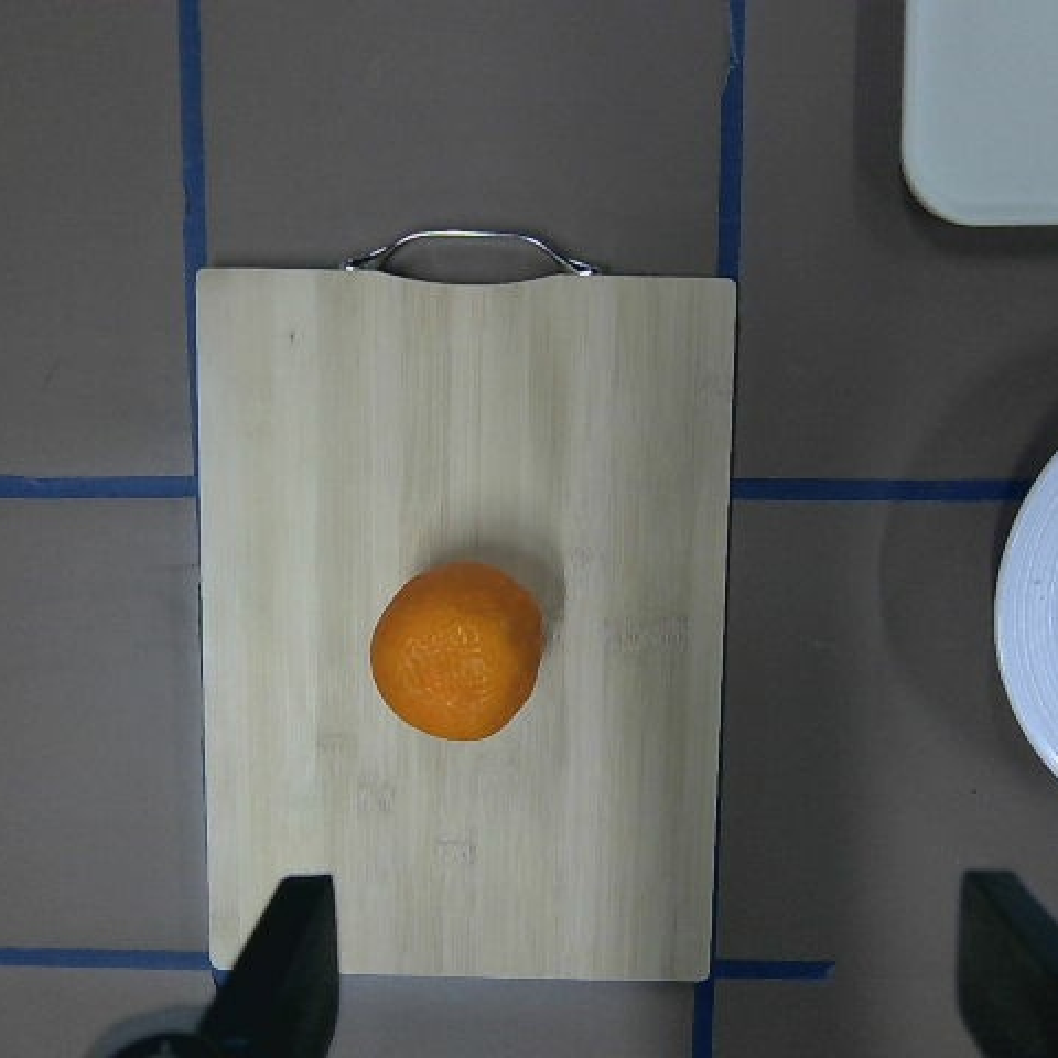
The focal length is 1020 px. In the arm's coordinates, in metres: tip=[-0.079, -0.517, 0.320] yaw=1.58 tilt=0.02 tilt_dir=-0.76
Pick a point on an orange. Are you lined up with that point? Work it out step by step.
Orange: at (455, 651)
Spot straight below the gripper: (596, 574)
Error right in the image: about -0.058 m
Error up in the image: about -0.019 m
Image right, in the arm's axes = (cos(yaw), sin(yaw)) = (cos(1.58), sin(1.58)) = (-0.009, 1.000)
Image up, in the arm's axes = (-sin(yaw), cos(yaw)) = (-1.000, -0.009)
Move = error right * image right + error up * image up = -0.058 * (-0.009, 1.000) + (-0.019) * (-1.000, -0.009) = (0.020, -0.058) m
Target = tip + move = (-0.079, -0.517) + (0.020, -0.058) = (-0.059, -0.575) m
Length of the move = sqrt(0.020^2 + (-0.058)^2) = 0.061 m
Lined up (within 0.02 m)? 0.061 >= 0.02, so no
